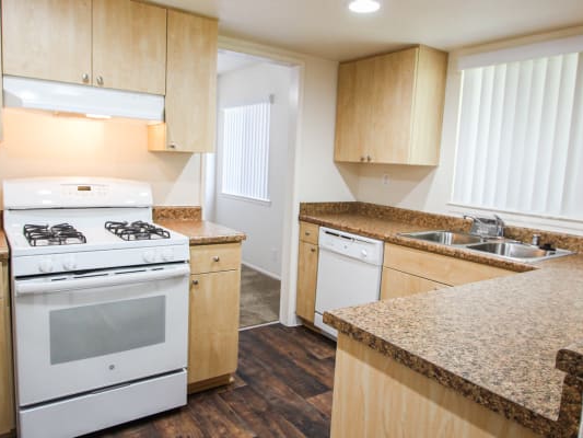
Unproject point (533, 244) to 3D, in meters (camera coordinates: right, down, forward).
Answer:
(1.44, 0.15, 2.60)

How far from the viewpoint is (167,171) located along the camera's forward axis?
2973 mm

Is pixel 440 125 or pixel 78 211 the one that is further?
pixel 440 125

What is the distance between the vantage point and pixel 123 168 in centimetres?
283

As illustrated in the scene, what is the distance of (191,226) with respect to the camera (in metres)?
2.84

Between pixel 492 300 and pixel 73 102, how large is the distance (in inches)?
84.6

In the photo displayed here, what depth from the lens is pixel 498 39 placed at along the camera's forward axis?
2.77m

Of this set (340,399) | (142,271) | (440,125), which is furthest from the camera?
(440,125)

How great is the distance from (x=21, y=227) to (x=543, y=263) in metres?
2.58

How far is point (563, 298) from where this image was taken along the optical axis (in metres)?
1.44

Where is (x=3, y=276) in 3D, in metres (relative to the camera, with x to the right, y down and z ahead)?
(-1.23, 0.25, 2.03)

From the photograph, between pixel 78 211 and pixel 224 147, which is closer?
pixel 78 211

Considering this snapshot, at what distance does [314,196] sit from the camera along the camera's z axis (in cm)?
366

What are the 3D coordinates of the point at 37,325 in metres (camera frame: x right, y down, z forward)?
(-1.07, 0.45, 2.01)

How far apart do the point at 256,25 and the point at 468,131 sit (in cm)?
156

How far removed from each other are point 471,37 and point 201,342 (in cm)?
244

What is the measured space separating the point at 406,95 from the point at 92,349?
2.41 m

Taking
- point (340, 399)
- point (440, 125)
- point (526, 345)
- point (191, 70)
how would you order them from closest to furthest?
1. point (526, 345)
2. point (340, 399)
3. point (191, 70)
4. point (440, 125)

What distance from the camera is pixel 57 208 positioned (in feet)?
8.23

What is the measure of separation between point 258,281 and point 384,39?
281 centimetres

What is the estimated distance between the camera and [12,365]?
2.10 metres

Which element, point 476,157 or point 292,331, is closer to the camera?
point 476,157

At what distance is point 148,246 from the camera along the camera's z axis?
2229 millimetres
